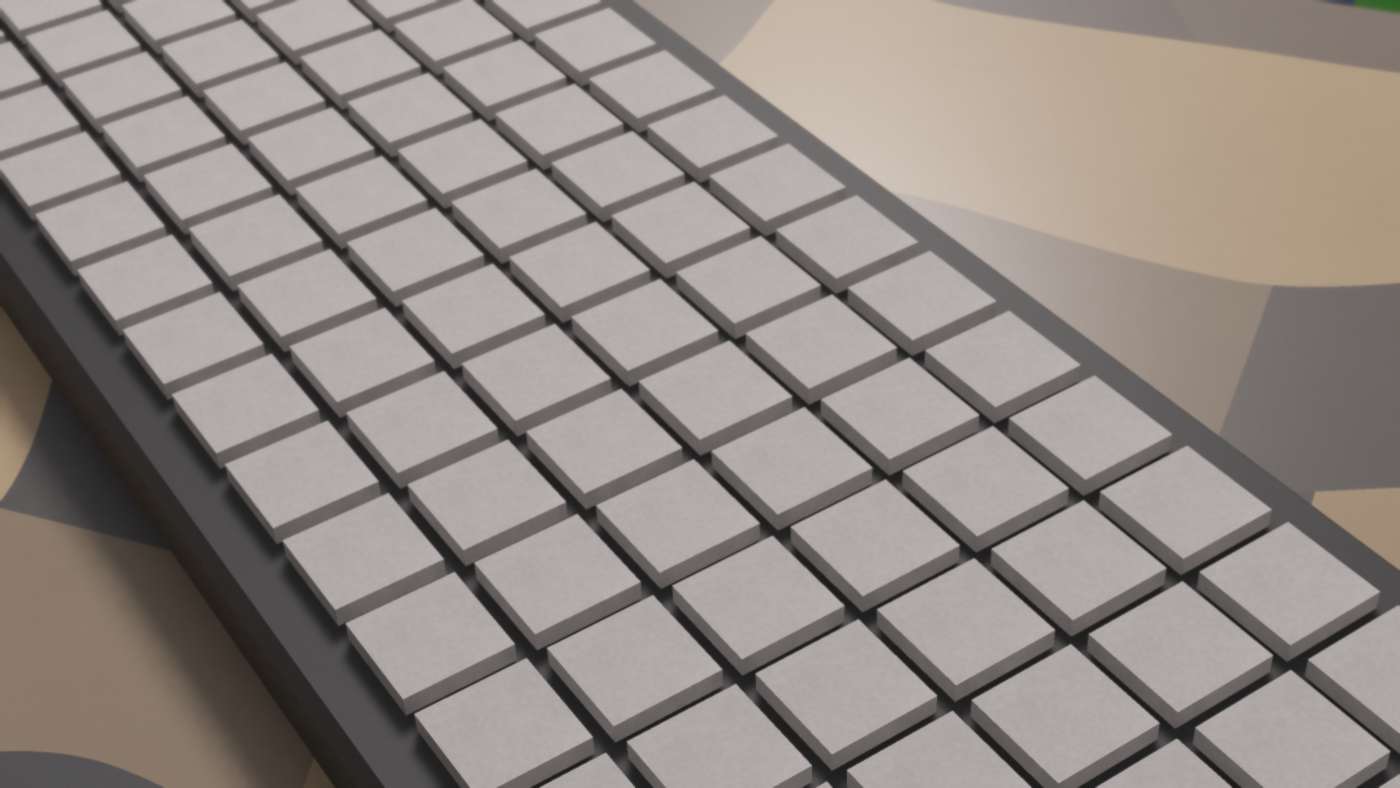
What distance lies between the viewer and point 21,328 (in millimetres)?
344

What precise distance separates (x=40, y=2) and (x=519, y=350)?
147 mm

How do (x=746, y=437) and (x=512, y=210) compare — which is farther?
(x=512, y=210)

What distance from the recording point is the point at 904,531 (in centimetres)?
28.3

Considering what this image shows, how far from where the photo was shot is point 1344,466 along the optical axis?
0.32 meters

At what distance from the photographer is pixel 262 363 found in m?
0.32

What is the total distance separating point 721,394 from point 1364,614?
0.306 ft

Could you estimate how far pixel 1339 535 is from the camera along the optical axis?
0.28 meters

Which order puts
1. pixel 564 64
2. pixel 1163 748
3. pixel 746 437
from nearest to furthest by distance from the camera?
pixel 1163 748 → pixel 746 437 → pixel 564 64

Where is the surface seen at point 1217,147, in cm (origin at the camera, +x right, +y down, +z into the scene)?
(9.3, -4.4, 38.1)

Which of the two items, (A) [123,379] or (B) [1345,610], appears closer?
(B) [1345,610]

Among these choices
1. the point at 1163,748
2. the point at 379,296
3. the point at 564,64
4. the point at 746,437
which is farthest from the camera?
the point at 564,64

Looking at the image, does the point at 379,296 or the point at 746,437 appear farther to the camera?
the point at 379,296

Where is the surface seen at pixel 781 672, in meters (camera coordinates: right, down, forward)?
(0.010, 0.035, 0.264)

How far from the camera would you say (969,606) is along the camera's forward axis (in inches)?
10.71

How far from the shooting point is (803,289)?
1.065 ft

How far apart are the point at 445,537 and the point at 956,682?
73 mm

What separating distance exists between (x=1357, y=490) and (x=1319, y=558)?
3.8 centimetres

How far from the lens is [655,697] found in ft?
0.86

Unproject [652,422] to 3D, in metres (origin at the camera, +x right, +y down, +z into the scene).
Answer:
(-0.007, 0.004, 0.302)

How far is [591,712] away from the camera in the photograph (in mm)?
264

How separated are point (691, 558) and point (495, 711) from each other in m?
0.04

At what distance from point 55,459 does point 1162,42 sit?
0.722 ft
